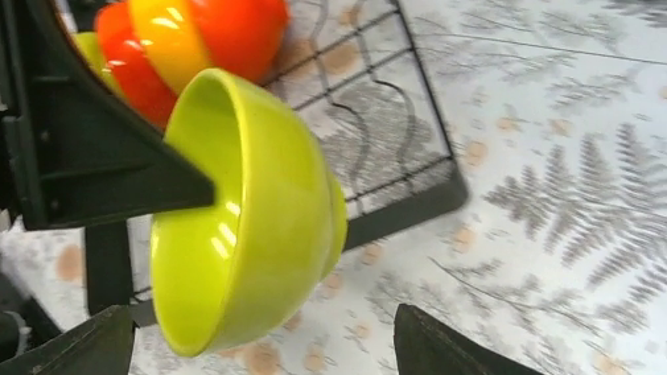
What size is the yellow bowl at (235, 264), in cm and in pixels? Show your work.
True size: about 8.8 cm
Opposite edges: (231, 345), (269, 94)
Size in pixels = sqrt((269 - 231)^2 + (345 - 94)^2) = 254 px
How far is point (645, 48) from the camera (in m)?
0.31
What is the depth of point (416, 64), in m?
0.38
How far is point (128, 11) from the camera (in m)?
0.39
